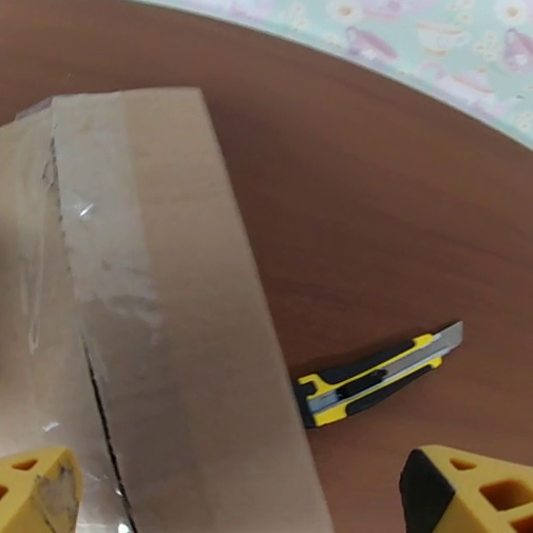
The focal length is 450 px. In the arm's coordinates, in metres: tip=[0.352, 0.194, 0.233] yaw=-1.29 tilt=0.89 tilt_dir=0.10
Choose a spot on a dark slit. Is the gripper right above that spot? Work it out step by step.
Dark slit: at (96, 387)
Spot straight below the gripper: (187, 433)
Offset right in the image: about -0.044 m
Offset up in the image: about 0.019 m
Image right, in the arm's axes = (cos(yaw), sin(yaw)) = (cos(-1.29), sin(-1.29)) = (0.277, -0.961)
Image up, in the arm's axes = (-sin(yaw), cos(yaw)) = (0.961, 0.277)
Move = offset right * image right + offset up * image up = -0.044 * (0.277, -0.961) + 0.019 * (0.961, 0.277) = (0.006, 0.048) m
Goal = tip + move = (0.352, 0.194) + (0.006, 0.048) = (0.358, 0.242) m
Length of the move = sqrt(0.006^2 + 0.048^2) = 0.048 m
Lined up (within 0.02 m)? 0.048 >= 0.02, so no
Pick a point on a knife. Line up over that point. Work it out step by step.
Knife: at (376, 377)
Spot straight below the gripper: (187, 433)
Offset right in the image: about 0.136 m
Offset up in the image: about 0.039 m
Image right, in the arm's axes = (cos(yaw), sin(yaw)) = (cos(-1.29), sin(-1.29)) = (0.277, -0.961)
Image up, in the arm's axes = (-sin(yaw), cos(yaw)) = (0.961, 0.277)
Move = offset right * image right + offset up * image up = 0.136 * (0.277, -0.961) + 0.039 * (0.961, 0.277) = (0.075, -0.120) m
Goal = tip + move = (0.352, 0.194) + (0.075, -0.120) = (0.427, 0.074) m
Length of the move = sqrt(0.075^2 + (-0.120)^2) = 0.142 m
Lined up before moving (within 0.02 m)? 0.142 >= 0.02, so no
